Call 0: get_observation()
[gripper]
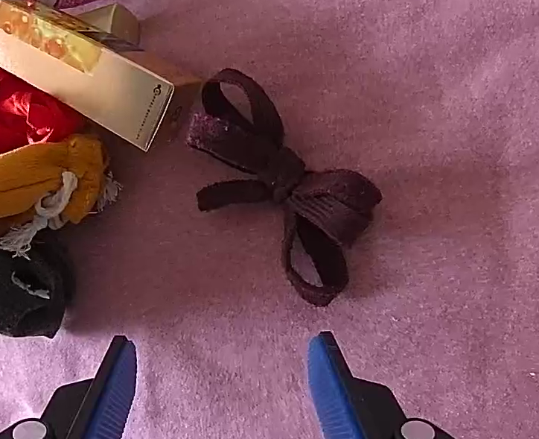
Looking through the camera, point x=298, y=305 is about 206 mm away.
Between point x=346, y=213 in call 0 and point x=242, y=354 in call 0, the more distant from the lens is point x=242, y=354 in call 0.
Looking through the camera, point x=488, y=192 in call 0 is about 190 mm away.
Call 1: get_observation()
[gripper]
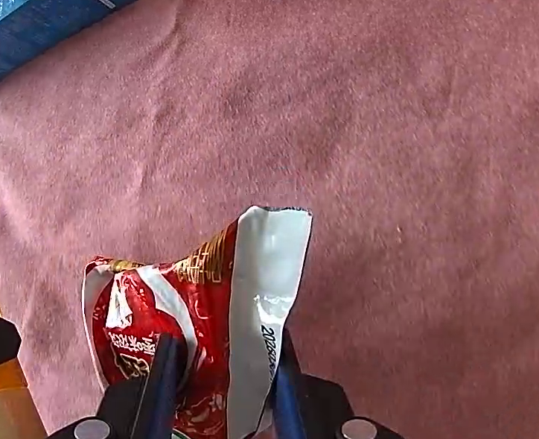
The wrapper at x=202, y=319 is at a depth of 112 mm.
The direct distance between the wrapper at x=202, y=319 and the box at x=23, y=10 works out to 205 mm.
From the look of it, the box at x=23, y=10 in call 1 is 205 mm from the camera.
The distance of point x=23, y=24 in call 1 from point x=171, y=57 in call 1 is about 95 mm.
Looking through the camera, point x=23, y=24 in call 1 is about 216 mm away.
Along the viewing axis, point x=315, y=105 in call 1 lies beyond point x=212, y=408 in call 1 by 79 mm.
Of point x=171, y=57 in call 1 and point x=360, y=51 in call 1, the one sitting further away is point x=171, y=57 in call 1.
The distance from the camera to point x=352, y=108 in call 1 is 186 mm.
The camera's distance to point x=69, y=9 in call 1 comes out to 217 mm.
